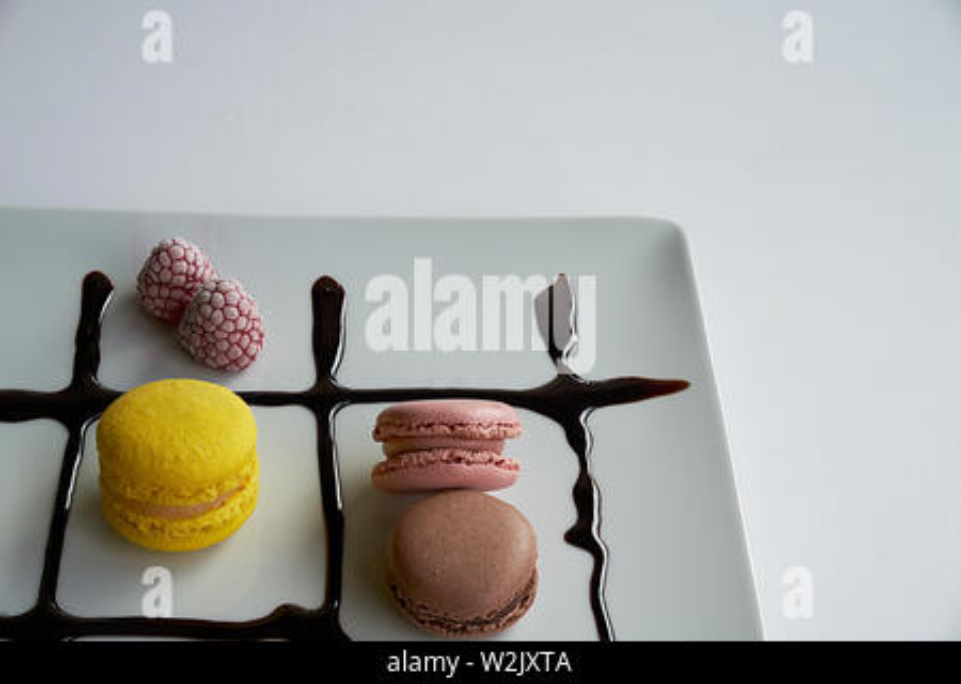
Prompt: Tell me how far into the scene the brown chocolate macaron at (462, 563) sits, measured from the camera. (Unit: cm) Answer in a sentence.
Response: The camera sees the brown chocolate macaron at (462, 563) at a depth of 40.6 cm.

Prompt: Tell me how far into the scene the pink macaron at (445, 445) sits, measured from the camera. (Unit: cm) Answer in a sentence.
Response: The camera sees the pink macaron at (445, 445) at a depth of 42.7 cm.

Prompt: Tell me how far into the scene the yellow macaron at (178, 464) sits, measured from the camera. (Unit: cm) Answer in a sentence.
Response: The camera sees the yellow macaron at (178, 464) at a depth of 40.4 cm.

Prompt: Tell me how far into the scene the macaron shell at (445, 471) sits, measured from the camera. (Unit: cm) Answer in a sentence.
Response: The camera sees the macaron shell at (445, 471) at a depth of 42.3 cm.

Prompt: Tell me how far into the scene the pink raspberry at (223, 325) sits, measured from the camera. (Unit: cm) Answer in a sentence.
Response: The camera sees the pink raspberry at (223, 325) at a depth of 45.4 cm.

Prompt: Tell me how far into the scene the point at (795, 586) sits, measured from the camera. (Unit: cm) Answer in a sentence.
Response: The camera sees the point at (795, 586) at a depth of 44.8 cm.

